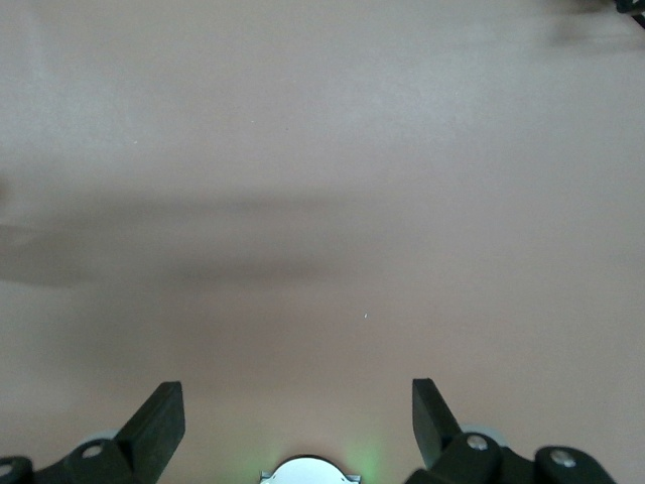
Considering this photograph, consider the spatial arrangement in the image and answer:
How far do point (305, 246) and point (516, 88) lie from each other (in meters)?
0.37

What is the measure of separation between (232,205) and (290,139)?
134 mm

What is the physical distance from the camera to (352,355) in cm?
65.0

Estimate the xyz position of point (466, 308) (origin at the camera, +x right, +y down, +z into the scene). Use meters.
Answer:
(0.223, 0.102, 0.615)

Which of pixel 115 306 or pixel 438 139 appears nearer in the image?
pixel 438 139

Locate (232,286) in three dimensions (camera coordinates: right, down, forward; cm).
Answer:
(-15.1, 7.0, 63.3)

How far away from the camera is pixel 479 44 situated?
0.52 meters

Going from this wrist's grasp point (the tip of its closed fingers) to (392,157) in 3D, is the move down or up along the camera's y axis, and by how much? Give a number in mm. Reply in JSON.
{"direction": "up", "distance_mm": 184}

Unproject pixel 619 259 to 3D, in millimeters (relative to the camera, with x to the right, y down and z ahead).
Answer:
(441, 24, 579)

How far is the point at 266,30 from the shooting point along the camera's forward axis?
0.53m

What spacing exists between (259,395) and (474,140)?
543 millimetres

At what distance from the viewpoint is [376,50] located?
52.8 cm

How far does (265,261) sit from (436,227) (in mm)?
269

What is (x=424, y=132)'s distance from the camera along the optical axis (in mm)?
552

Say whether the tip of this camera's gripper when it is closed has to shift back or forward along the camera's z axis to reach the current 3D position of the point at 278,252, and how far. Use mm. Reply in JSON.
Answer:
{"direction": "forward", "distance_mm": 450}

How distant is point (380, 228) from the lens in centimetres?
59.3

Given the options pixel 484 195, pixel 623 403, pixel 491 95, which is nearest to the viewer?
pixel 491 95

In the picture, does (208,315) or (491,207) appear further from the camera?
(208,315)

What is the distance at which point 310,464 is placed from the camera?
701 mm

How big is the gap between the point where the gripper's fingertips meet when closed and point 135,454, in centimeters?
6.7

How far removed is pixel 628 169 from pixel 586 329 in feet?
0.82

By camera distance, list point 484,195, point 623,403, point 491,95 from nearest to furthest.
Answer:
point 491,95 < point 484,195 < point 623,403

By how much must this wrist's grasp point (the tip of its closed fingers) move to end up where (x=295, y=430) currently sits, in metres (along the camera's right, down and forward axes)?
(-0.042, 0.275, 0.533)

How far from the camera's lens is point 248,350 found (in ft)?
2.17

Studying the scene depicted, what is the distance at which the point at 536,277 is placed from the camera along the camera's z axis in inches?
23.42

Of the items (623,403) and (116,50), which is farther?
(623,403)

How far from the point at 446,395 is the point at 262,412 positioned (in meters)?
0.32
